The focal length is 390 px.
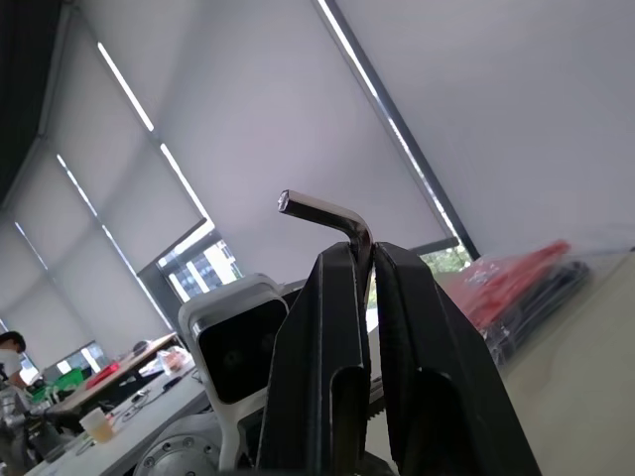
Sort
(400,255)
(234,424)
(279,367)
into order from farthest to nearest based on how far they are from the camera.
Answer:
1. (234,424)
2. (400,255)
3. (279,367)

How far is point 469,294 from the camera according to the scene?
57.1cm

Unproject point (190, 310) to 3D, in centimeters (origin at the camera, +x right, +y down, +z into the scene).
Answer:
(-5.5, 3.3, 17.8)

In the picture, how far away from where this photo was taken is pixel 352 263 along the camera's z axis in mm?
84

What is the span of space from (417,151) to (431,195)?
13.8 centimetres

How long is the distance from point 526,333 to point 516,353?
35 millimetres

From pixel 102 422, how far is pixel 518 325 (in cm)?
125.1

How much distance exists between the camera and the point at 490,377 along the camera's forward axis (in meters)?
0.06

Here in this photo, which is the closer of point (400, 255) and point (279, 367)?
point (279, 367)

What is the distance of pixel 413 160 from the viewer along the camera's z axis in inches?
44.69

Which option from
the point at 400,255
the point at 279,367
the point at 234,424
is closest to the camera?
the point at 279,367

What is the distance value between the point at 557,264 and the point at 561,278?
0.074ft

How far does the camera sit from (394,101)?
42.09 inches

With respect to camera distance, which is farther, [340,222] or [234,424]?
[234,424]

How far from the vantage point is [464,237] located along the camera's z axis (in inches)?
45.17

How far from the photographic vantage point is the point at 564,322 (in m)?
0.51

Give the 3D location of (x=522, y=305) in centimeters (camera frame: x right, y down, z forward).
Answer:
(28.6, 9.4, 53.4)

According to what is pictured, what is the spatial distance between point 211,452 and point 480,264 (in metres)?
0.56

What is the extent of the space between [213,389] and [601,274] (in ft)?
1.96

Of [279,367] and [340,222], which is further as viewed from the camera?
[340,222]

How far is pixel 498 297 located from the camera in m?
0.54

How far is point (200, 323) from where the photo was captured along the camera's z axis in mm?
171

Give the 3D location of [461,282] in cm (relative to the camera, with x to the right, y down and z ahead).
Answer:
(24.4, 7.3, 64.3)
